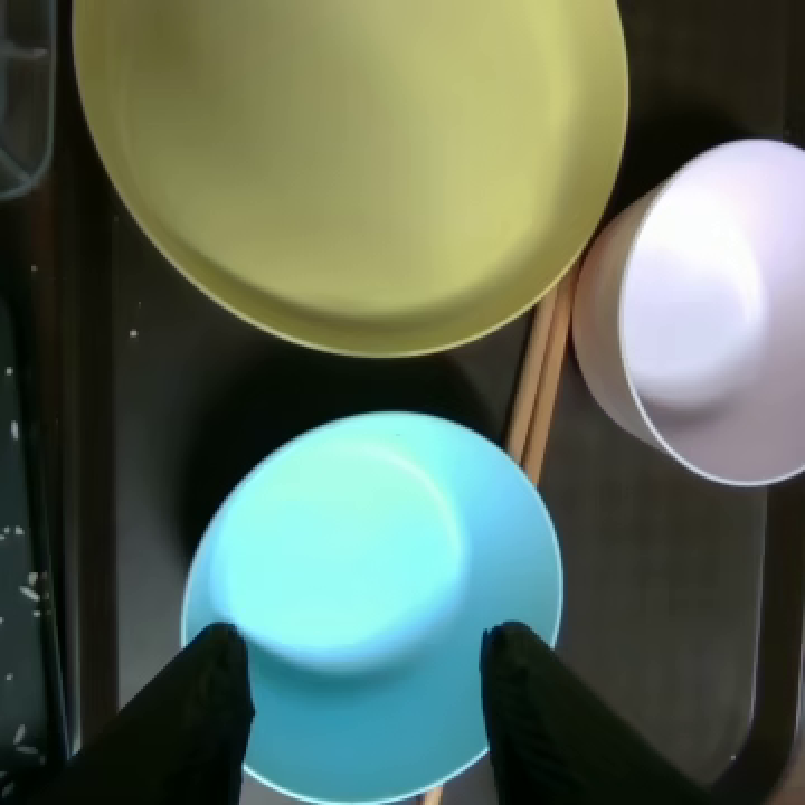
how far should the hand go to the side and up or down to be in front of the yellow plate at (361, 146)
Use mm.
right: 1; up: 42

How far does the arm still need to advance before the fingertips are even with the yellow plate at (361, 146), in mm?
192

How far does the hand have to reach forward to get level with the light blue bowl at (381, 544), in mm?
140

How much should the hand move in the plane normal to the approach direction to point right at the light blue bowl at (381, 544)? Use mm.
right: 9; down: 87

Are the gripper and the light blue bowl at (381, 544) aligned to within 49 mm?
No

